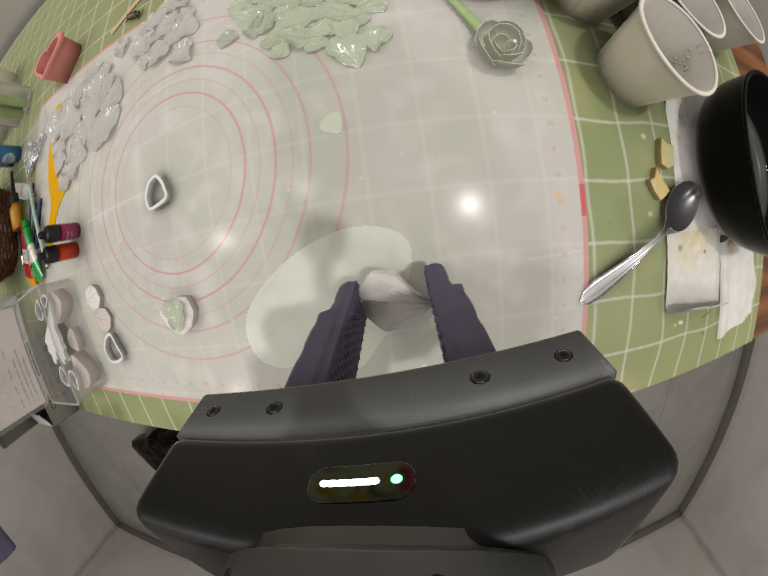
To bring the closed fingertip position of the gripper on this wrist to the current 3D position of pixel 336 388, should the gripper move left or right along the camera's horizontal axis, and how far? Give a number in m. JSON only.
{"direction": "left", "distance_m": 0.018}

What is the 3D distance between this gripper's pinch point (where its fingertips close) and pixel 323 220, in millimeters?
75

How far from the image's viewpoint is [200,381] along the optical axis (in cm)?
25.3

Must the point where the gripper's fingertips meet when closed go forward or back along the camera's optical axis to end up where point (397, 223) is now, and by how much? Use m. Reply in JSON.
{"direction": "forward", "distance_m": 0.025}

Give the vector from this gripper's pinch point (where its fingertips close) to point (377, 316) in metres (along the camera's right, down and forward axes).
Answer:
(-0.010, 0.015, -0.006)

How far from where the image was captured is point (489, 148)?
0.194 meters

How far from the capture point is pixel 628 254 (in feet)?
0.660

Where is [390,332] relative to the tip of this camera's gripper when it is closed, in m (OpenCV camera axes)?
(-0.002, 0.031, 0.042)

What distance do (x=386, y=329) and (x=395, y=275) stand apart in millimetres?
32

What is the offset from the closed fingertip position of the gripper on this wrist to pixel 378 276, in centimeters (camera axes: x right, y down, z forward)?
(-0.9, -0.8, -1.0)

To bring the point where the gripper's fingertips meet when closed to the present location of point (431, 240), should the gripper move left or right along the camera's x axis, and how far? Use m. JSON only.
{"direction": "right", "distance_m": 0.026}

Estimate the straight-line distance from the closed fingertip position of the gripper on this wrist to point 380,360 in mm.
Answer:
72

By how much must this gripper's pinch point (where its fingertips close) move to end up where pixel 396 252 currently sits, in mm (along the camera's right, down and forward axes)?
(2, -26, 28)

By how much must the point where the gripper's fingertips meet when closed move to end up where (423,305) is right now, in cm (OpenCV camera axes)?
(1.6, 0.8, -0.8)

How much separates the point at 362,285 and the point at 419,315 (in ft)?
0.121

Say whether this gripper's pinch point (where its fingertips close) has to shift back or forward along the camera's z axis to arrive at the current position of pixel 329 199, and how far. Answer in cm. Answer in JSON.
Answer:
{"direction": "forward", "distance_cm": 2.4}

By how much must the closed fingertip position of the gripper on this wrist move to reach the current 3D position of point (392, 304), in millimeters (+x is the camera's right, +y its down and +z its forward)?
(-1, 7, -8)

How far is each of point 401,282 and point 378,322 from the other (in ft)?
0.089

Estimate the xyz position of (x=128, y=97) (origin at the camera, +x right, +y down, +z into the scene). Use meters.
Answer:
(-0.257, -0.191, 0.197)

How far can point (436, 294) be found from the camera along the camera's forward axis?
0.454ft
